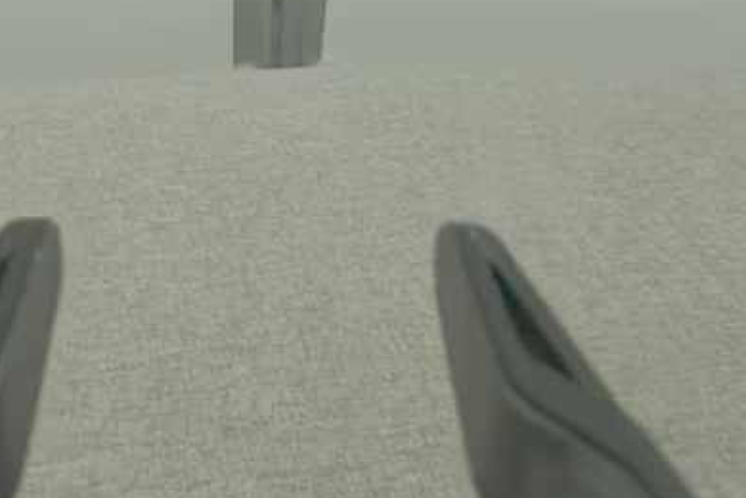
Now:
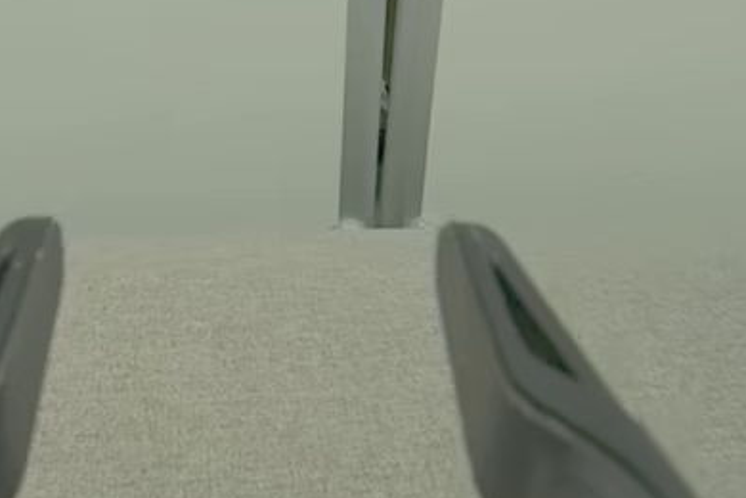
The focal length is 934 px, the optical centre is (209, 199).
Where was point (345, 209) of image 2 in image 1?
[238, 43]
